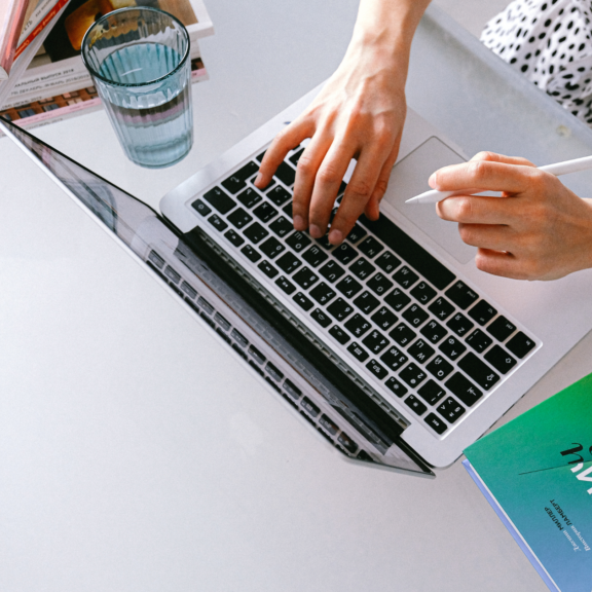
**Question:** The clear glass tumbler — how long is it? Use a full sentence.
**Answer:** The estimated length of the clear glass tumbler is 107 millimeters.

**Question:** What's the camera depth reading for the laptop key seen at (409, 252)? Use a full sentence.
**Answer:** The laptop key seen at (409, 252) appears at a camera distance of 544 millimeters.

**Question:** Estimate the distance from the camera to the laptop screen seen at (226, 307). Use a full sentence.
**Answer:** From where the picture was taken, the laptop screen seen at (226, 307) is about 501 millimeters away.

